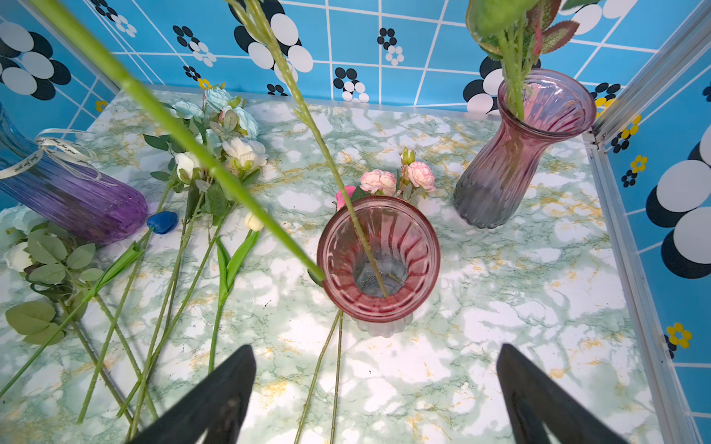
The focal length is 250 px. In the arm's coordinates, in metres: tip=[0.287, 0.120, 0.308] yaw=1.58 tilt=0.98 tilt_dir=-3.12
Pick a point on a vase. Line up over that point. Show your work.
Vase: pixel (492, 185)
Going straight down, the gripper lands at: (373, 365)
Error right in the picture: about 0.172 m
Error up in the picture: about 0.211 m
Picture right, in the arm's axes = (cos(yaw), sin(yaw)) = (cos(1.58), sin(1.58)) = (-0.009, 1.000)
Picture up, in the arm's axes = (-sin(yaw), cos(yaw)) = (-1.000, -0.009)
Move = error right * picture right + error up * picture up = 0.172 * (-0.009, 1.000) + 0.211 * (-1.000, -0.009) = (-0.213, 0.170) m
New position = tip + move = (0.287, 0.120) + (-0.213, 0.170) = (0.074, 0.290) m
Length of the move = sqrt((-0.213)^2 + 0.170^2) = 0.273 m
Lined up before the move (within 0.02 m)? 0.273 >= 0.02, so no
